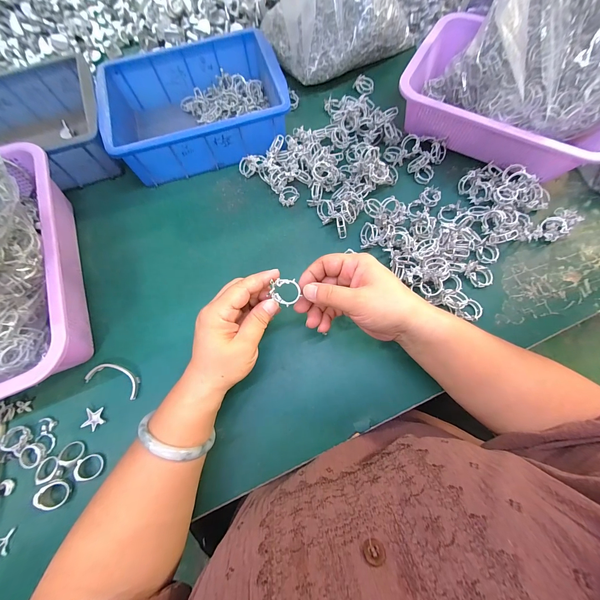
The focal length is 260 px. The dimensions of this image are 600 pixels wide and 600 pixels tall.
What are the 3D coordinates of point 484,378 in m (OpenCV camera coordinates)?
(0.166, 0.071, 0.233)

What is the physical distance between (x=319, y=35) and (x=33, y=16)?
0.49m

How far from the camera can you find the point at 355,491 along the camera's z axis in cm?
19.3

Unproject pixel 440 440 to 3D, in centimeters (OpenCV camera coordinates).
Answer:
(12.3, 12.3, 22.5)

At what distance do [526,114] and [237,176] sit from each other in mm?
370

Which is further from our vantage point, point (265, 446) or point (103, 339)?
point (103, 339)

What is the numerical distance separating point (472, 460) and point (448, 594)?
8.8cm

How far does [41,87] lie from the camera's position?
0.39 metres

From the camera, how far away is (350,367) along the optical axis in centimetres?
29.6

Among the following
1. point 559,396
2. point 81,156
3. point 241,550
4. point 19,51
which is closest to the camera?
point 241,550

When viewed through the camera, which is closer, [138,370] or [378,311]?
[378,311]

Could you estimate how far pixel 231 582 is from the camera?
164mm

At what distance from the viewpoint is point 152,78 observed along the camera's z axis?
395mm

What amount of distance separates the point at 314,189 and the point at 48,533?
1.578 feet

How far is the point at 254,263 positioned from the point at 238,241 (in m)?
0.04

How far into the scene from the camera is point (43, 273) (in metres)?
0.26

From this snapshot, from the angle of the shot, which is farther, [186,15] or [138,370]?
[186,15]

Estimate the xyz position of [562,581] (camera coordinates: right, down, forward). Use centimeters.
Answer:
(12.8, 13.8, 12.6)

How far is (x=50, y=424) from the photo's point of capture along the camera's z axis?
28.6 cm

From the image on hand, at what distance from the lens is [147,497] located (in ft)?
0.68

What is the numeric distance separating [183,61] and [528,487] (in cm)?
62.1

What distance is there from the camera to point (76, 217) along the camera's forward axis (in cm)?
37.1

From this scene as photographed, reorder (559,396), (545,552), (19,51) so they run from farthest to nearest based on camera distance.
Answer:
(19,51), (559,396), (545,552)
